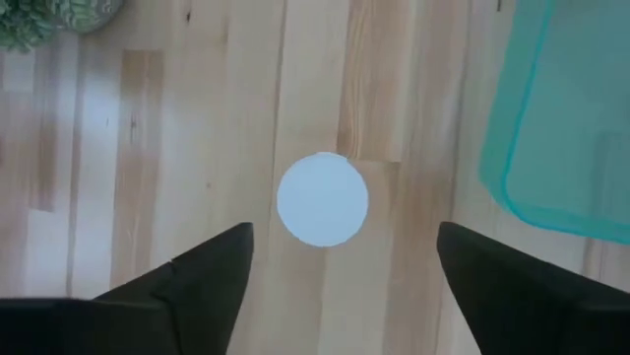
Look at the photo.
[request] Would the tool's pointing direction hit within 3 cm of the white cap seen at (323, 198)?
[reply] yes
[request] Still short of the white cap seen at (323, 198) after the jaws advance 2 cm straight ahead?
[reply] yes
